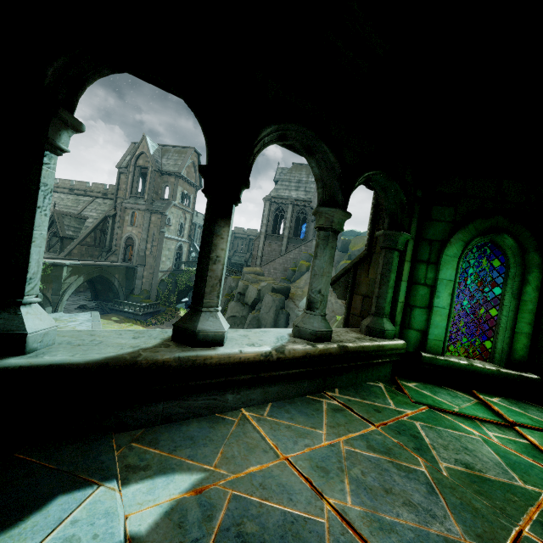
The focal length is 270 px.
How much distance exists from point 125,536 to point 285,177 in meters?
42.1

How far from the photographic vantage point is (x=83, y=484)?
152 centimetres

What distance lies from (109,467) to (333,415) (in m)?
1.97

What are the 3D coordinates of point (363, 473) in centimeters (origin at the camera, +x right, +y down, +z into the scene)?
(67, 146, 197)

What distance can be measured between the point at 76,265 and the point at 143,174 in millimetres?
21965

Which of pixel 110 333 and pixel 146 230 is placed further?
pixel 146 230

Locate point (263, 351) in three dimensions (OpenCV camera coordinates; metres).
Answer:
(-0.07, 0.74, 2.50)

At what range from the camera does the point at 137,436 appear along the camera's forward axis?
79.2 inches

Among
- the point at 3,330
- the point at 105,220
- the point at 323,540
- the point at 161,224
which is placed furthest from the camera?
the point at 105,220

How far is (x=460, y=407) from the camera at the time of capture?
3.35m

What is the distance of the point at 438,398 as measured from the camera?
11.6 feet

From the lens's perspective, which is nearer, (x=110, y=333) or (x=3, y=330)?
(x=3, y=330)

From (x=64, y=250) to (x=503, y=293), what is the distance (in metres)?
42.1

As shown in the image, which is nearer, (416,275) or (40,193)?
(40,193)

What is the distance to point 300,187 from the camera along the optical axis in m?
39.4

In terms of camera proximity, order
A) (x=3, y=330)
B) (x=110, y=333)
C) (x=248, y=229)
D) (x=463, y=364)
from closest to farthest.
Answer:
(x=3, y=330), (x=110, y=333), (x=463, y=364), (x=248, y=229)

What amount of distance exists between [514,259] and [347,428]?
3.51 metres

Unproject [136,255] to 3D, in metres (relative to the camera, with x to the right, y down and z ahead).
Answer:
(-17.76, -2.06, 35.62)

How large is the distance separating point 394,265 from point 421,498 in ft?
9.07

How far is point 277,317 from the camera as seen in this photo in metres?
23.0

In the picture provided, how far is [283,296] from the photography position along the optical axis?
24.1 meters

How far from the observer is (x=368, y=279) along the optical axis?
4.33 metres

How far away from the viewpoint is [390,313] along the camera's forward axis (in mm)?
4055
